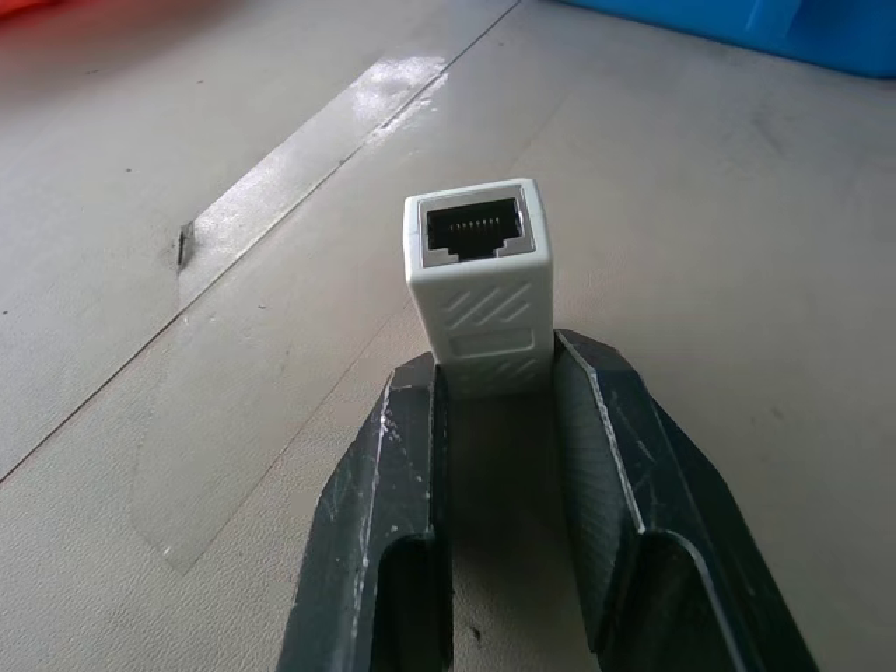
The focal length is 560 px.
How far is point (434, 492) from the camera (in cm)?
6.2
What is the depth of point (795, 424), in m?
0.09
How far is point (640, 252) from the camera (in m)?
0.12
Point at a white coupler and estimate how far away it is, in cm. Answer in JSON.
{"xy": [476, 289], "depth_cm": 8.0}
